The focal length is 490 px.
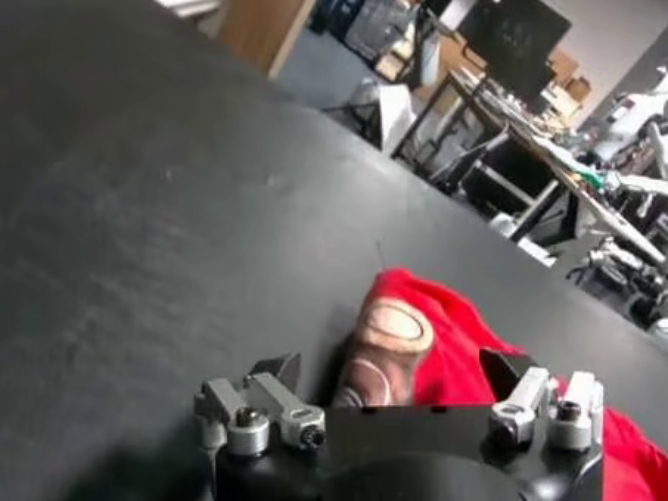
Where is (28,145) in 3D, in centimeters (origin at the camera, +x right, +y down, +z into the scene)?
(-14.9, -5.2, 24.8)

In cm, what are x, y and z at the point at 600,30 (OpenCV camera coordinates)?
(348.4, -287.8, 598.1)

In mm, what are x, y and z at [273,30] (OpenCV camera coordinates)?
(-118, -436, 963)

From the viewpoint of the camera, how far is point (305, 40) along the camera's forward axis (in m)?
4.820

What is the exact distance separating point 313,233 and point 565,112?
7184 mm

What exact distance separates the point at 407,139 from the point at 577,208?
1.196 m

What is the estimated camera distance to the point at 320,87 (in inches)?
152.40

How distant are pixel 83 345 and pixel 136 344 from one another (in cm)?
1.9

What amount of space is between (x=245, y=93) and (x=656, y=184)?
107.29 inches

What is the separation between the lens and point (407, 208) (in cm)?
49.0

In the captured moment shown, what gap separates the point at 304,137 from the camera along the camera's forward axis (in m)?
0.472

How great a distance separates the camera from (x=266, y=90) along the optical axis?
0.507 metres

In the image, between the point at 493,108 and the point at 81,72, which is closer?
the point at 81,72

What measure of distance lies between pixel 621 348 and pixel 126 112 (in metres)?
0.577

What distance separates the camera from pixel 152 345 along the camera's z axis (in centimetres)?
20.1

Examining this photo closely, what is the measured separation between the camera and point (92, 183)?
0.253 meters

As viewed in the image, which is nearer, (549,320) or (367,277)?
(367,277)

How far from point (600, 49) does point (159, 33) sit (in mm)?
7139

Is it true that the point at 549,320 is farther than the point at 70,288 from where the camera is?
Yes

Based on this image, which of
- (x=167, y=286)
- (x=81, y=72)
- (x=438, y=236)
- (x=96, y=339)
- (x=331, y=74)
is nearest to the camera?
(x=96, y=339)

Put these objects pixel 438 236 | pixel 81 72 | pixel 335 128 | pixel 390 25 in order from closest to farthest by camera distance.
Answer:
pixel 81 72, pixel 438 236, pixel 335 128, pixel 390 25

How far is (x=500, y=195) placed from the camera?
399.0 cm

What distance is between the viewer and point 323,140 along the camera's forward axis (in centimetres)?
49.4
